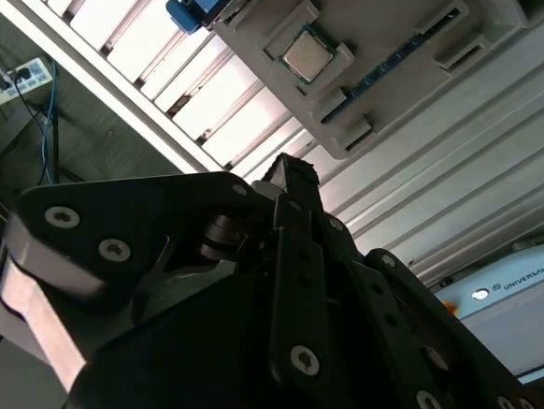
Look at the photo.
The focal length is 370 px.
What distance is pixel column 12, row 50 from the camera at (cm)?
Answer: 113.8 cm.
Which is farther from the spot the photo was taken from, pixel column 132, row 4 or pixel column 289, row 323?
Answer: Pixel column 132, row 4.
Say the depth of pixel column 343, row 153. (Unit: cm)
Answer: 37.5 cm.
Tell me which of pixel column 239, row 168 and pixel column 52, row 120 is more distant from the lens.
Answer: Pixel column 52, row 120.
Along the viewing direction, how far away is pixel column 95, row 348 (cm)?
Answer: 6.5 cm.
